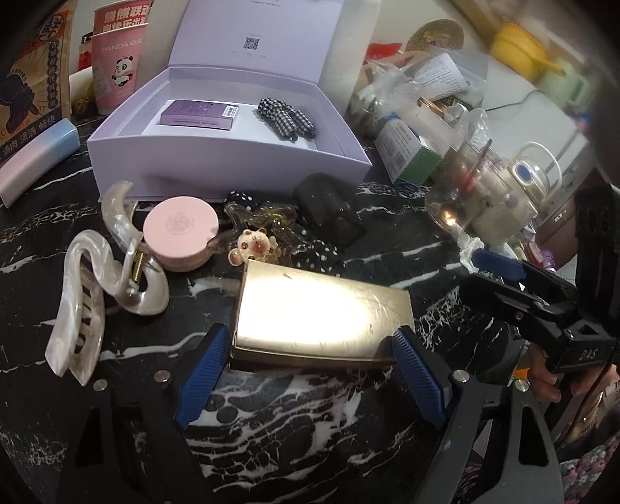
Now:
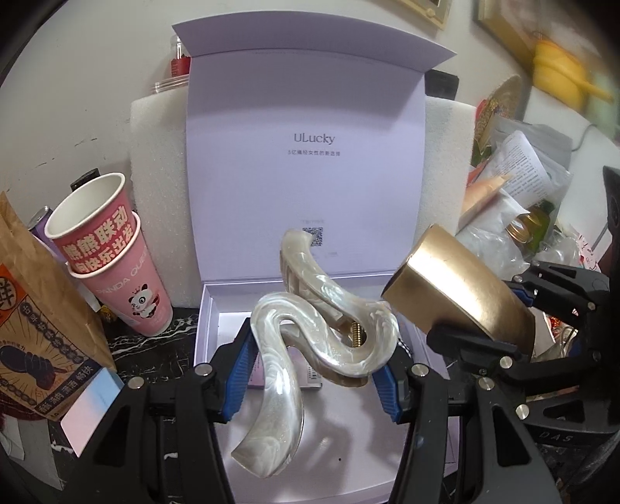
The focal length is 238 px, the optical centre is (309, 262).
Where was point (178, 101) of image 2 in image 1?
out of view
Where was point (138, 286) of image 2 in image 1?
[128, 54]
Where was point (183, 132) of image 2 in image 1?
out of view
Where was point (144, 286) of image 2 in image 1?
[131, 57]
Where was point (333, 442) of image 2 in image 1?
hidden
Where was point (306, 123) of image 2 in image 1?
out of view
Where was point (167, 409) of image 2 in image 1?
on the gripper
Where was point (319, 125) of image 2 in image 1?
out of view
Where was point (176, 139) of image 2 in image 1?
out of view
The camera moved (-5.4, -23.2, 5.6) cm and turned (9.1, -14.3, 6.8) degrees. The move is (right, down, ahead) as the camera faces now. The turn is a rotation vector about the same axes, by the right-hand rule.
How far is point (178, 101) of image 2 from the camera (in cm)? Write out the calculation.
Same point in image 1: out of view, so can't triangulate
Estimated depth: about 15.1 cm
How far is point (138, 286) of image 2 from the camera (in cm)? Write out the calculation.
Same point in image 1: (128, 54)
Lens distortion: too large to triangulate
Estimated depth: about 17.8 cm
